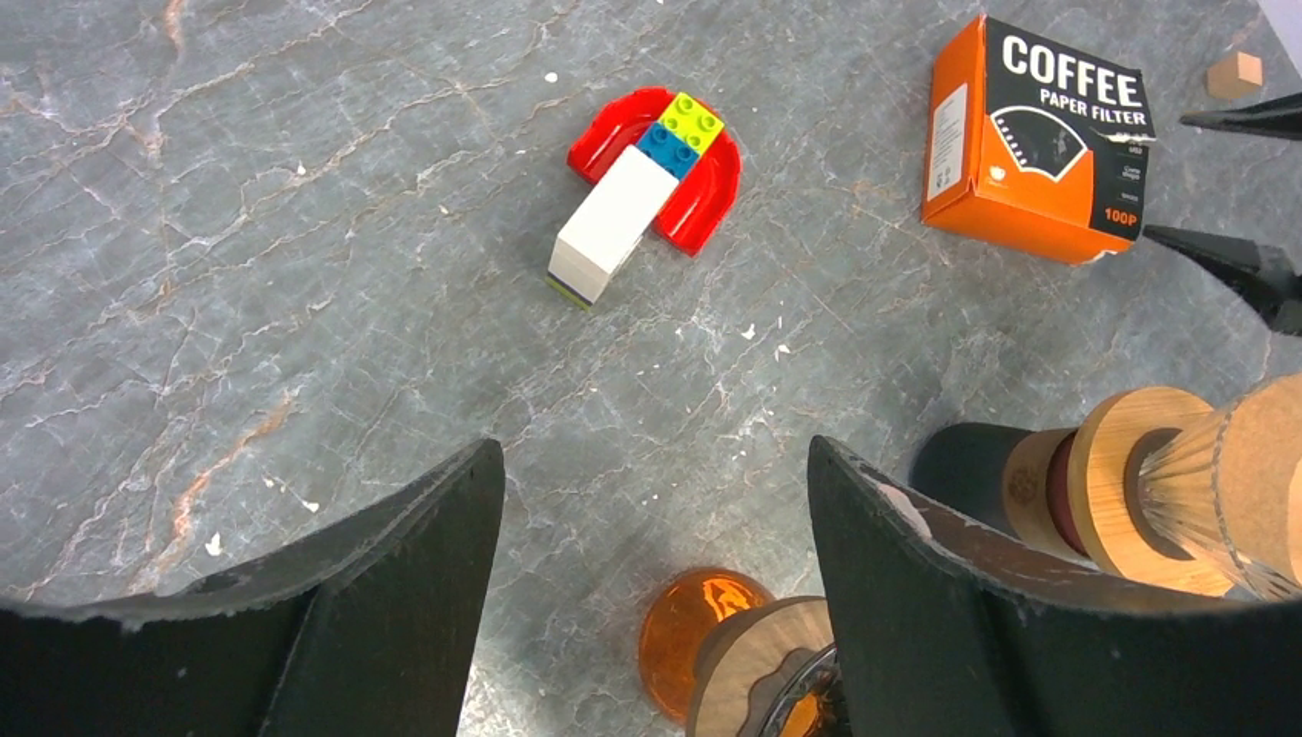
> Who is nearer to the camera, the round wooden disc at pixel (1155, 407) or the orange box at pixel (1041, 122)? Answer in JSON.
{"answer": "round wooden disc"}
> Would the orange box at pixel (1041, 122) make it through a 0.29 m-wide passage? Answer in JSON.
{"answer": true}
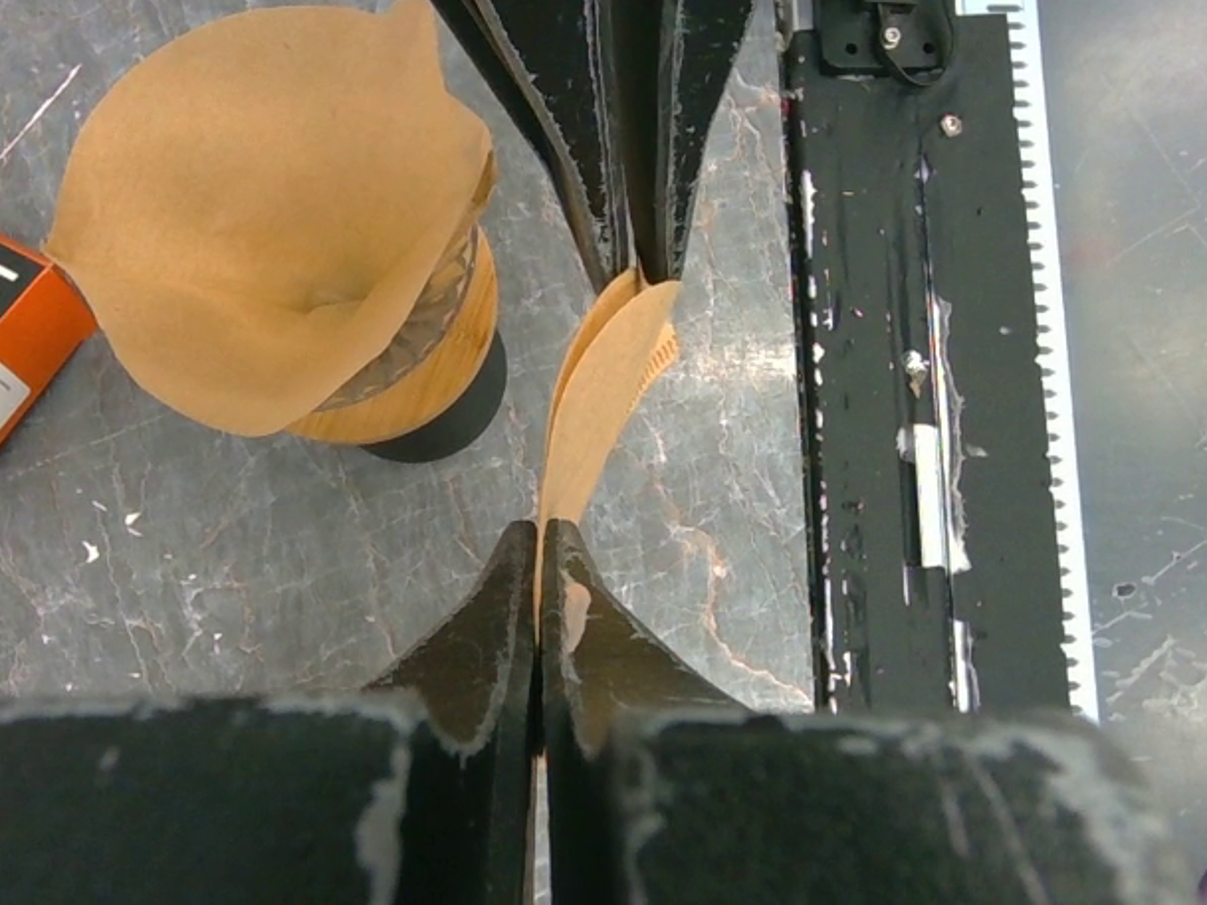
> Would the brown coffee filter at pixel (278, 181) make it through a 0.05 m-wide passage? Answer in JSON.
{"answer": false}
